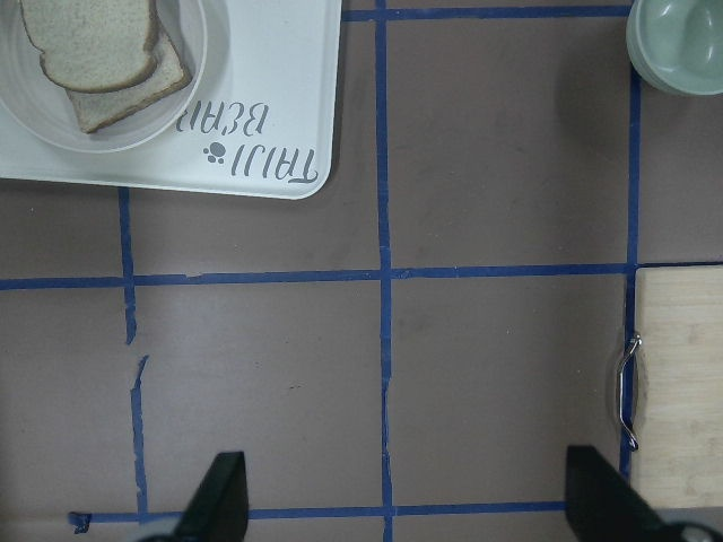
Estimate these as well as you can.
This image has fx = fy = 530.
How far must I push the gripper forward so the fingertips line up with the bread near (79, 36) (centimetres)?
30.0 centimetres
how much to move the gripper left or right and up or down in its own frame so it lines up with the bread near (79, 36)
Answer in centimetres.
left: 24.9 centimetres / up: 22.1 centimetres
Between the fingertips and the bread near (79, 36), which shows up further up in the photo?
the bread near (79, 36)
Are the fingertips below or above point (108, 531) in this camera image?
above
